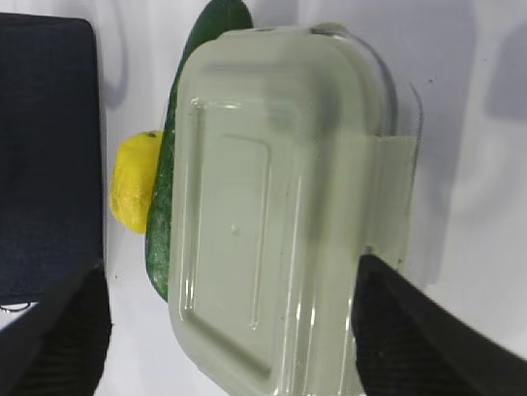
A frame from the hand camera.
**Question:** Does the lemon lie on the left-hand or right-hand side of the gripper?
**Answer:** left

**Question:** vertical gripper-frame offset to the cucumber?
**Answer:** up by 5.4 centimeters

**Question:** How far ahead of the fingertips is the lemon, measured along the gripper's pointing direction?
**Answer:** around 16.6 centimeters

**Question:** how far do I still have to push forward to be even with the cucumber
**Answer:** around 14.6 centimeters

